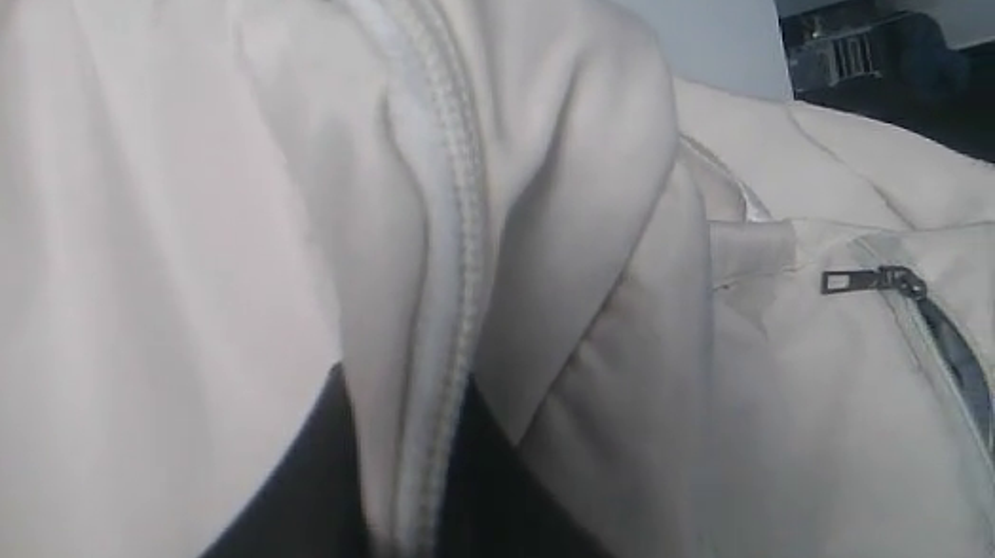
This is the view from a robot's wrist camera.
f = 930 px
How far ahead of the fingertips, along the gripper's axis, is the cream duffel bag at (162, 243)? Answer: 99 millimeters
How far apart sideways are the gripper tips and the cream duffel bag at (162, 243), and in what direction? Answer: left by 53 millimeters
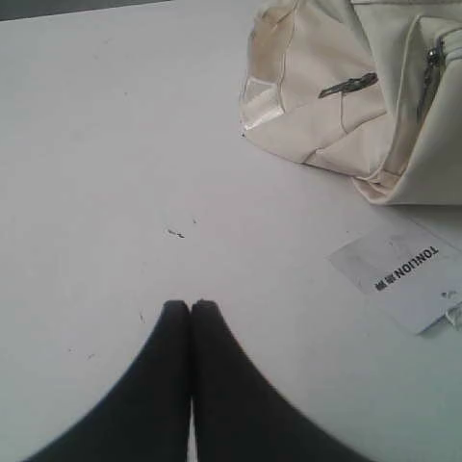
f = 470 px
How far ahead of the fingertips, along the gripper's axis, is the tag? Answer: 141 millimeters
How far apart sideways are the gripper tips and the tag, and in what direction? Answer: right by 128 millimeters
